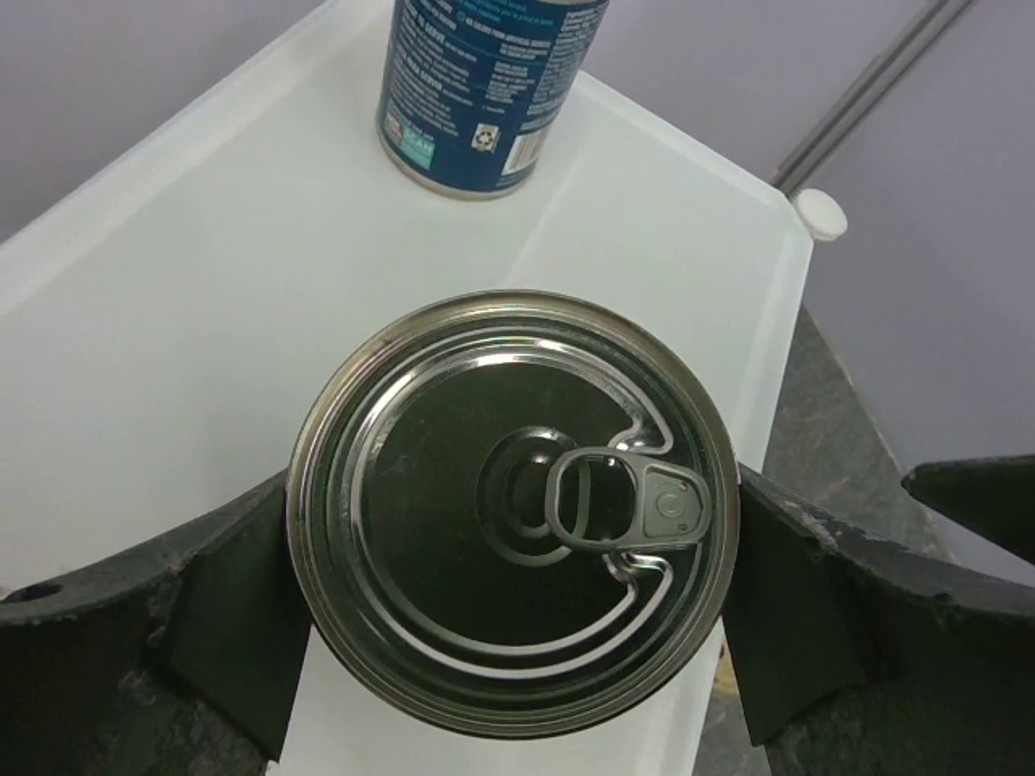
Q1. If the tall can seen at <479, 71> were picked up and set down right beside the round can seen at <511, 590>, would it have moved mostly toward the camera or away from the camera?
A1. Toward the camera.

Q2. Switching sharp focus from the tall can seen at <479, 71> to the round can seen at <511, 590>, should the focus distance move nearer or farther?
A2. Nearer.

